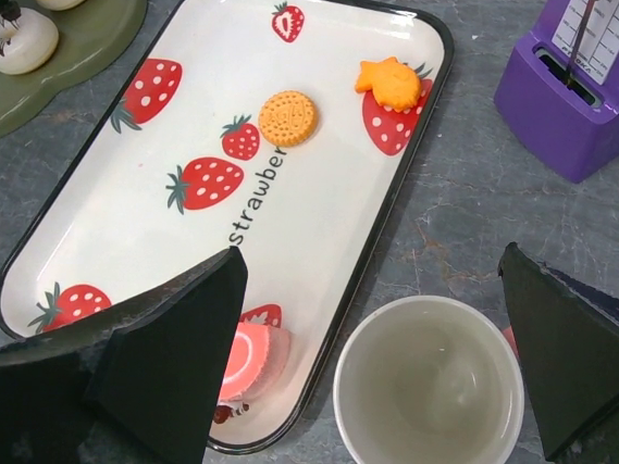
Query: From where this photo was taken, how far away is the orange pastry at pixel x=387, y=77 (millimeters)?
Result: 363
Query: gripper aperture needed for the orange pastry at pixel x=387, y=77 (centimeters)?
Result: 3.8
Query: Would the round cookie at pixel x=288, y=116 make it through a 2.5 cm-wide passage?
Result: nope
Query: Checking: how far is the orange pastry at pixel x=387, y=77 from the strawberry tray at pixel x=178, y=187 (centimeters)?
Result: 18.8
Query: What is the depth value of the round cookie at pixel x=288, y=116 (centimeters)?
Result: 37.2
